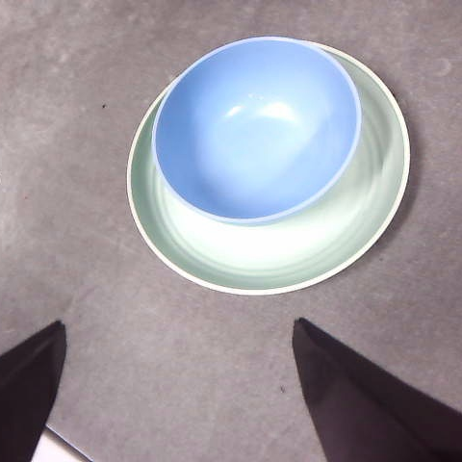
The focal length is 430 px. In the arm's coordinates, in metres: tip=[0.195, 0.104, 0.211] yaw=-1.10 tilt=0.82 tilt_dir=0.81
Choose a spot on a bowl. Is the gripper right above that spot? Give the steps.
Bowl: at (258, 126)
Where the gripper would land: (276, 378)
Gap right in the picture: about 0.003 m
Gap up in the picture: about 0.193 m
Picture right, in the arm's axes = (cos(yaw), sin(yaw)) = (cos(-1.10), sin(-1.10)) = (0.454, -0.891)
Picture up, in the arm's axes = (-sin(yaw), cos(yaw)) = (0.891, 0.454)
Move = gap right * picture right + gap up * picture up = 0.003 * (0.454, -0.891) + 0.193 * (0.891, 0.454) = (0.173, 0.085) m
Goal = tip + move = (0.195, 0.104) + (0.173, 0.085) = (0.368, 0.189) m
Length of the move = sqrt(0.173^2 + 0.085^2) = 0.193 m
Lined up (within 0.02 m)? 0.193 >= 0.02, so no
